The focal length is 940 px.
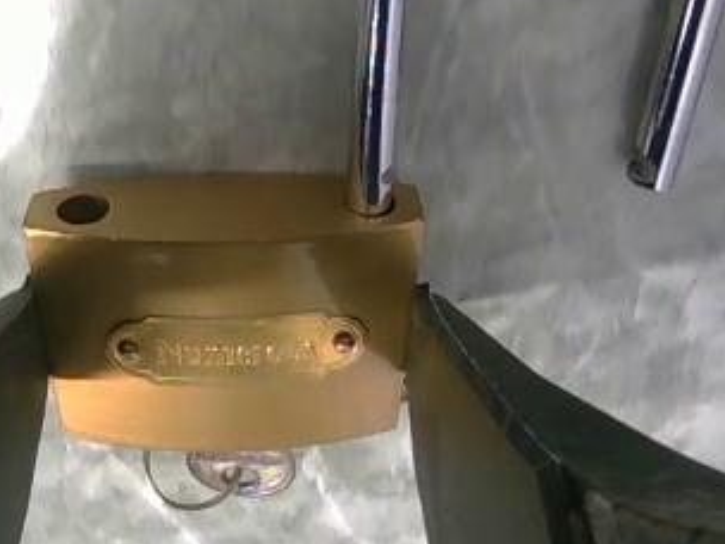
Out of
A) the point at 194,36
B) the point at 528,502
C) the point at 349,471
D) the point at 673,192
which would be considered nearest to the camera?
the point at 528,502

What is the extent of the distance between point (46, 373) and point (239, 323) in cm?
3.2

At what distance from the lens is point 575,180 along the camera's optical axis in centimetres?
14.4

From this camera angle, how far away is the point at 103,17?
12.2 centimetres

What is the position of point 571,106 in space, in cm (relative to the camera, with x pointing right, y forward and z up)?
(2.9, 13.5, 2.4)

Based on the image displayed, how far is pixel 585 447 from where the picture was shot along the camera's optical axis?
8.9 cm

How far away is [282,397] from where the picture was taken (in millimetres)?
144

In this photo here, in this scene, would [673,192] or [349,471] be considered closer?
[673,192]

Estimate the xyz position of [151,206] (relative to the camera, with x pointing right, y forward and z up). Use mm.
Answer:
(-31, 133, 9)

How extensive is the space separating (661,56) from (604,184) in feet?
0.073

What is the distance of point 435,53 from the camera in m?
0.129

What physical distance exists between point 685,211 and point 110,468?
11.5cm

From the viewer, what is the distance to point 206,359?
0.452 feet

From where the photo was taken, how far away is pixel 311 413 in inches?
5.79

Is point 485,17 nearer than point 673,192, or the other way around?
point 485,17

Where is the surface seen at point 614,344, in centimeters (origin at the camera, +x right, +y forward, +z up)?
(4.2, 16.7, -1.2)

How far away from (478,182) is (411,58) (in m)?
0.024

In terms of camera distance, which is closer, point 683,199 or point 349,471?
point 683,199

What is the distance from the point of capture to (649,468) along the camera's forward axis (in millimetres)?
84

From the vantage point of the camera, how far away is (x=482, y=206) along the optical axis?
14.6cm

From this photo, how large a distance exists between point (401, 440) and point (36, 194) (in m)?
0.083

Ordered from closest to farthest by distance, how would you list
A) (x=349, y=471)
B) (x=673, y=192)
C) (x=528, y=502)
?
(x=528, y=502) → (x=673, y=192) → (x=349, y=471)

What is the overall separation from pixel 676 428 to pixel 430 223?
6.8 cm
